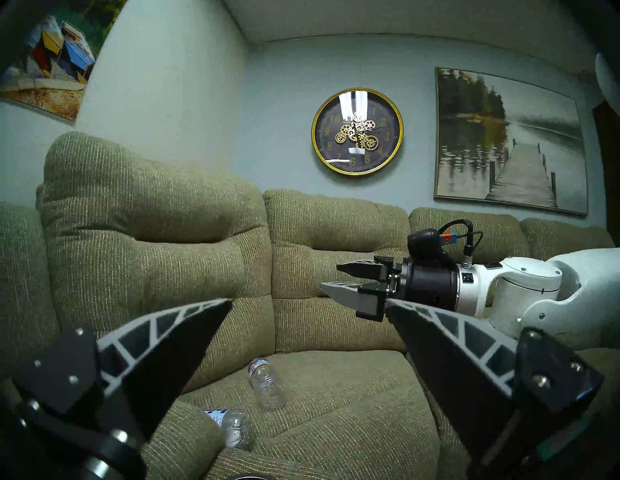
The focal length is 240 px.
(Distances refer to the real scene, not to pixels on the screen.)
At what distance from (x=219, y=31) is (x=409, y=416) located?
7.096 feet

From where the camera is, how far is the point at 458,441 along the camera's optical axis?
1.448 feet

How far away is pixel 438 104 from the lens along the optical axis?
55.68 inches

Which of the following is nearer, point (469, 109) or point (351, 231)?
point (351, 231)

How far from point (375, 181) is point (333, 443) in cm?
143.4

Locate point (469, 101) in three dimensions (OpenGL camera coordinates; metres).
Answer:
(1.066, 0.906, -1.366)

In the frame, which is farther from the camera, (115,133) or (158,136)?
(158,136)

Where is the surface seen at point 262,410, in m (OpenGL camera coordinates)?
(-0.104, -0.390, -0.492)

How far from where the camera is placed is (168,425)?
0.262m

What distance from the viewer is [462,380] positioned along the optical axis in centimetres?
6.2

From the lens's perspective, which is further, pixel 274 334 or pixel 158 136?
pixel 158 136

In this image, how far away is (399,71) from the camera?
1484 mm

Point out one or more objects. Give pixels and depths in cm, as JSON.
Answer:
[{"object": "crinkled bottle", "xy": [266, 385], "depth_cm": 56.4}]

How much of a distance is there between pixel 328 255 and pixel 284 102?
4.162 ft

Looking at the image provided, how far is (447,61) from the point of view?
4.617 feet

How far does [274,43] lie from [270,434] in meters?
2.313

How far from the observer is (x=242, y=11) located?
1392 mm

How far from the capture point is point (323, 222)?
3.353ft
